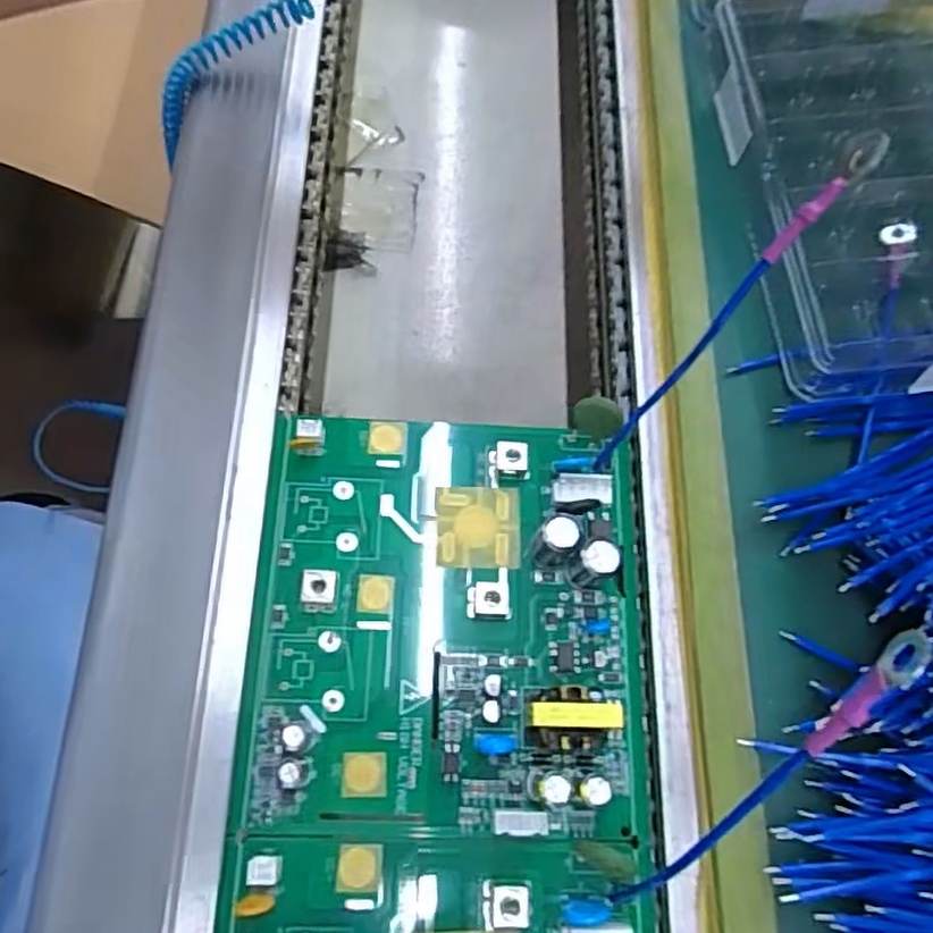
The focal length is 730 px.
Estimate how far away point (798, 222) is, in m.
0.204
